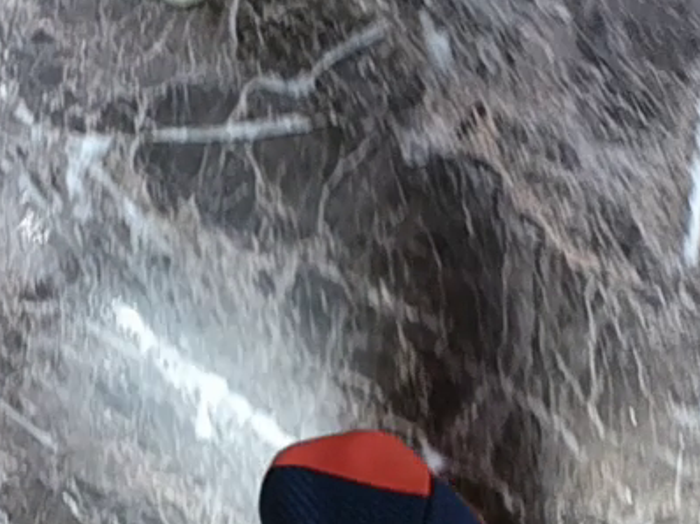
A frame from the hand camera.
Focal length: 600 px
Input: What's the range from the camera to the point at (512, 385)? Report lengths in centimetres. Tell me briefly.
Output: Approximately 17.5cm.
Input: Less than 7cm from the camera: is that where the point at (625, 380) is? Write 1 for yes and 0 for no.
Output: 0
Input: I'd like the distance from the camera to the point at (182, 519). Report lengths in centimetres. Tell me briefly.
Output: Its depth is about 18.3cm.
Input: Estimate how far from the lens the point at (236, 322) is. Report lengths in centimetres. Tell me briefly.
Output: It's roughly 16.8cm from the lens.
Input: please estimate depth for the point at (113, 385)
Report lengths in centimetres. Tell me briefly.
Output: Close to 17.2cm.
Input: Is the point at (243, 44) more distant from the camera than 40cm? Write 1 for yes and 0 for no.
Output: 0
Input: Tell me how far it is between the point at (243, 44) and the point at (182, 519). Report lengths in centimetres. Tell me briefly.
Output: approx 14.9cm
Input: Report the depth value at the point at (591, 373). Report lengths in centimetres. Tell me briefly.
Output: 17.5cm from the camera.
